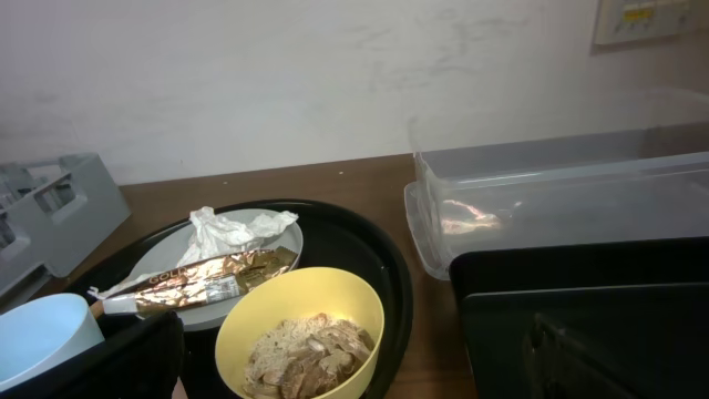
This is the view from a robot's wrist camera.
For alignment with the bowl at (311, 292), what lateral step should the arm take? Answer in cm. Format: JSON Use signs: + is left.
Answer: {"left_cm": 3.4}
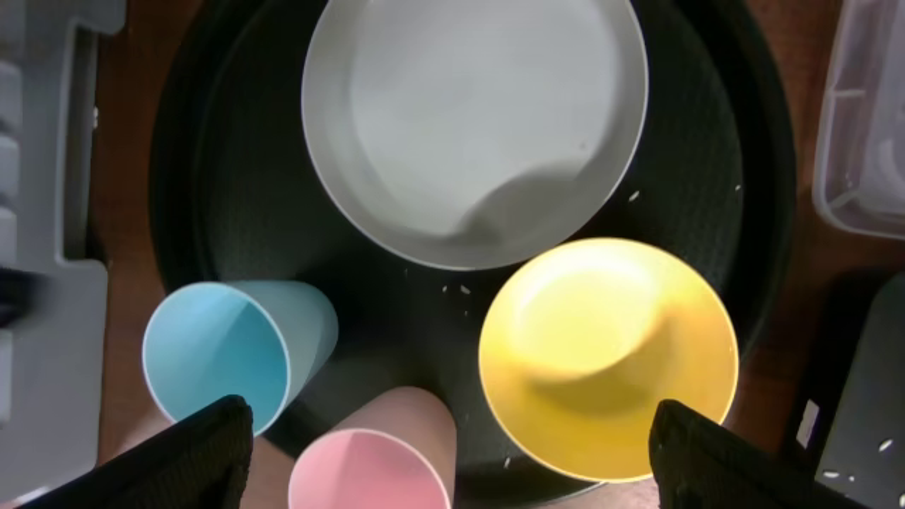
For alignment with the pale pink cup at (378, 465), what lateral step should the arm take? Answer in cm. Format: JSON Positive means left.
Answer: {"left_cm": 4.3}
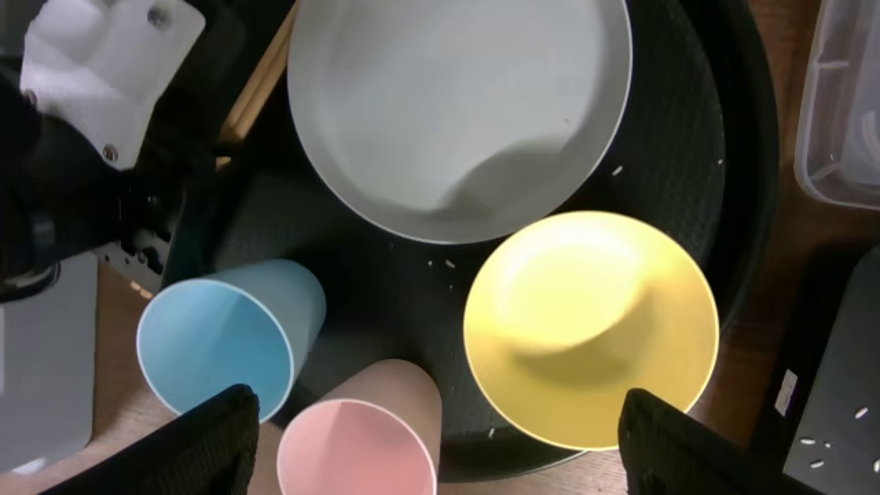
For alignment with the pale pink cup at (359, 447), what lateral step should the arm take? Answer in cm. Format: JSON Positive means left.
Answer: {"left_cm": 4.7}
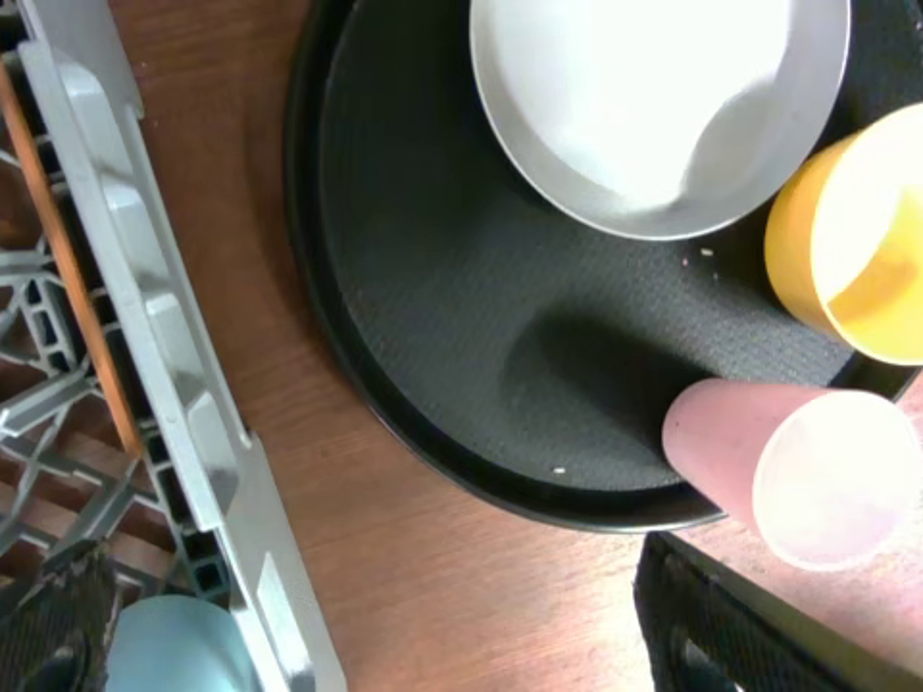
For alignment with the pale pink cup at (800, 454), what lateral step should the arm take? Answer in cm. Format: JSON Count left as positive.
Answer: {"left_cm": -17.5}
